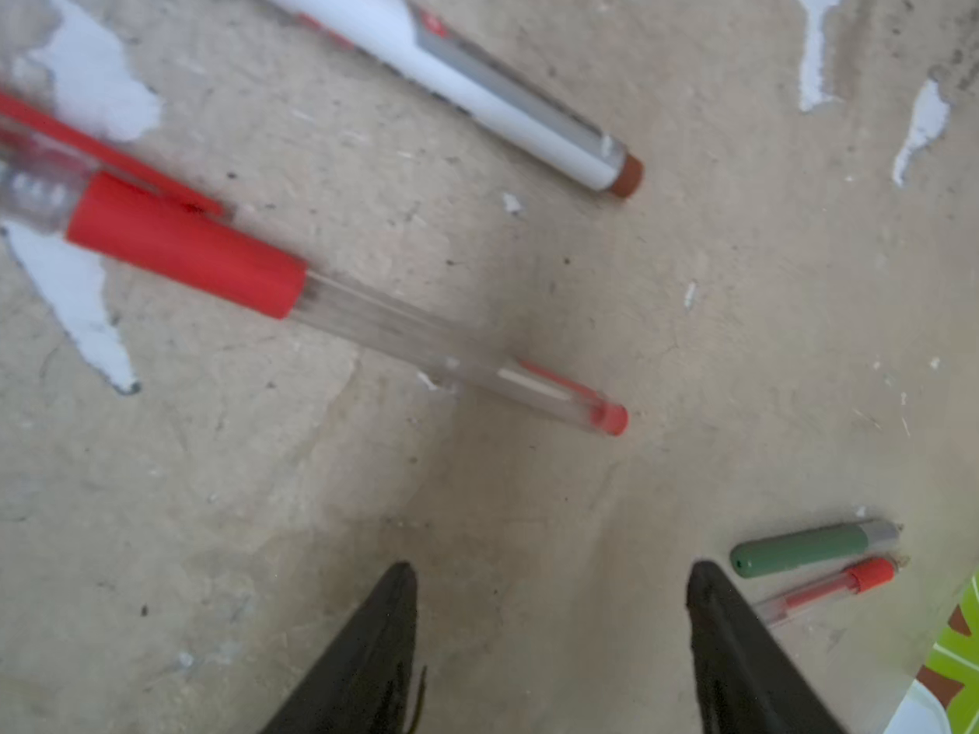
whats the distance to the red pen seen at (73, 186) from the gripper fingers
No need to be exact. around 94 mm
